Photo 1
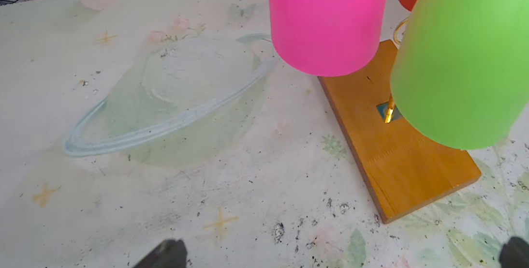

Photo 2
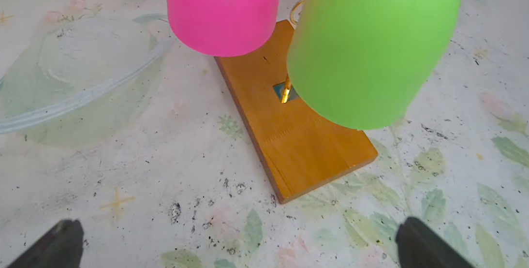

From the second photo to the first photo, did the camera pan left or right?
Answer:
left
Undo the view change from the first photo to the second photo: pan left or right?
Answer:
left
